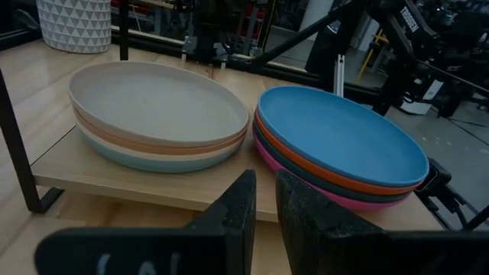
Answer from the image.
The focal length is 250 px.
**After going 15 in forward, am I still short of the light blue plate at (340, 136)? Yes or no?**
no

**For the next grasp on the light blue plate at (340, 136), shift left or shift right?**
right

